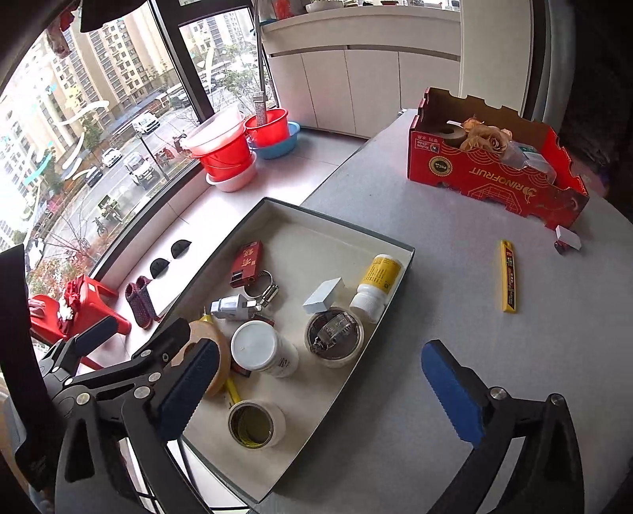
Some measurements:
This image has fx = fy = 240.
> distance camera the point at [368, 436]
Reply in plain English.
Estimated at 180 millimetres.
> Need the closer of the point at [294, 116] and the point at [365, 446] to the camera. Reply in plain English.
The point at [365, 446], I think.
> Guess how far the point at [208, 284] is from the lens. Reply in plain English.
Around 280 millimetres.
